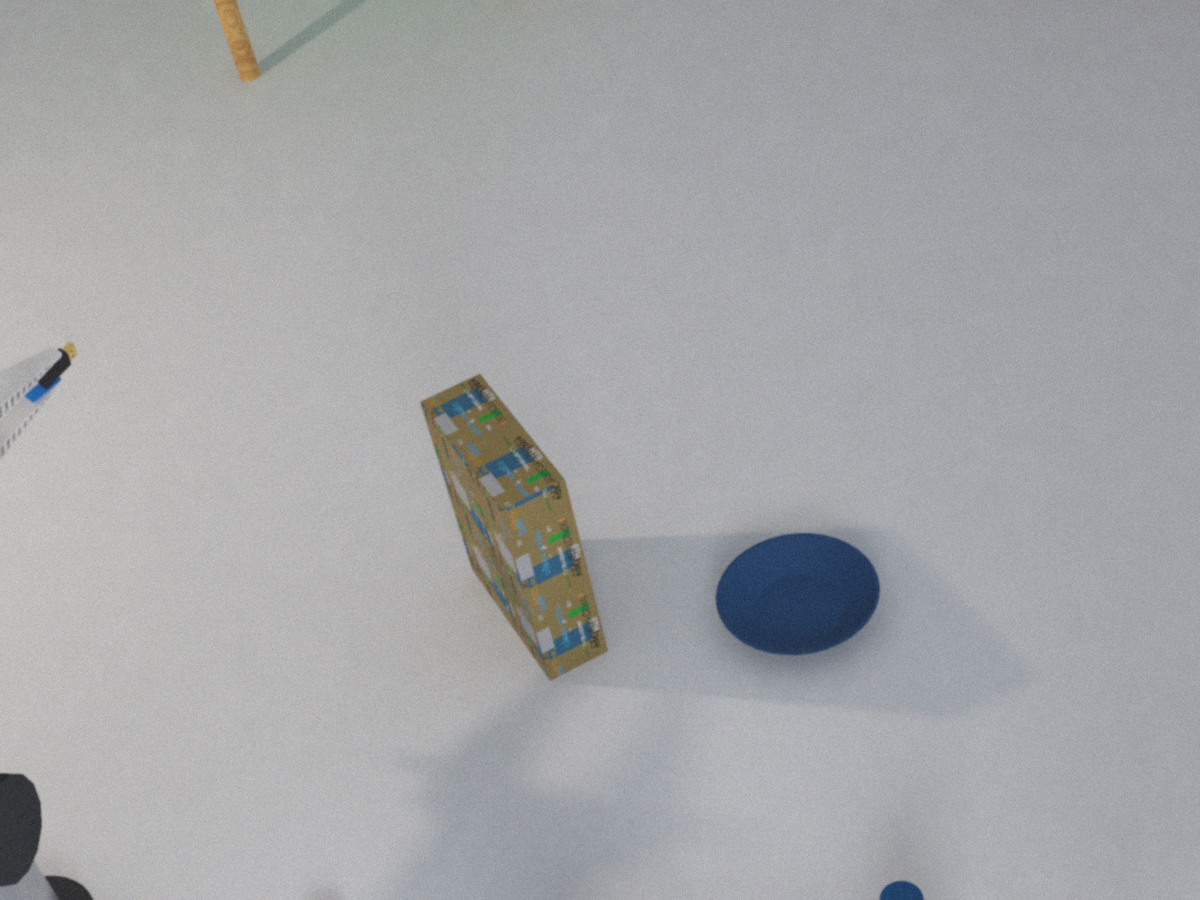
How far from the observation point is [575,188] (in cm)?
219.4

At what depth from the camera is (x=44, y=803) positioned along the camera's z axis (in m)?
1.65

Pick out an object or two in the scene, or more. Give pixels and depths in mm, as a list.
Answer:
- plug (59, 365): 1553 mm
- box (516, 525): 1532 mm

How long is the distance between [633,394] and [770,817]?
54.0cm

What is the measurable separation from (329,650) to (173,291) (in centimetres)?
62.8

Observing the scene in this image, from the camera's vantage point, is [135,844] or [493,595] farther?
[493,595]

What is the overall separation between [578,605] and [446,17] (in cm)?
116.9

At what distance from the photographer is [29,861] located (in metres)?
1.43

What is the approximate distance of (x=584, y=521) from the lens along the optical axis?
1795 mm

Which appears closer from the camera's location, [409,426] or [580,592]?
[580,592]

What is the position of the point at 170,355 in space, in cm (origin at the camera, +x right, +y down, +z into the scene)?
(-47.2, -10.4, 209.2)

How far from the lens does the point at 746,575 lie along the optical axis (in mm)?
1690

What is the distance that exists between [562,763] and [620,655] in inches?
4.81

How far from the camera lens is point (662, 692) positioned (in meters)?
1.63

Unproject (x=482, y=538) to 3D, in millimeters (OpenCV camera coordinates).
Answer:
(-102, 77, 1648)

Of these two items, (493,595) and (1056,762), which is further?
(493,595)

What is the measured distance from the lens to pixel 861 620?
1622 mm

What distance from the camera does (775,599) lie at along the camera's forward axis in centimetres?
167.8
